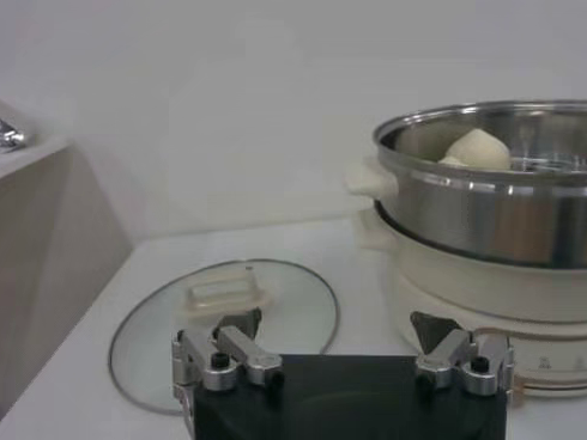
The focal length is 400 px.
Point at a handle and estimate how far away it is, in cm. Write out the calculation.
Position in the image: (371, 182)
Endpoints: (346, 178), (395, 178)
Size in the image = 395 - 346 = 49 px
True size ~ 4.6 cm
Depth = focal length * true size / size in the image = 400 * 4.6 / 49 = 37.6 cm
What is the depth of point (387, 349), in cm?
43.0
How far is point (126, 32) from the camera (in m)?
0.59
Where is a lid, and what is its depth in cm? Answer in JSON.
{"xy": [230, 287], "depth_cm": 49.9}
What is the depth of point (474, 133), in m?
0.46
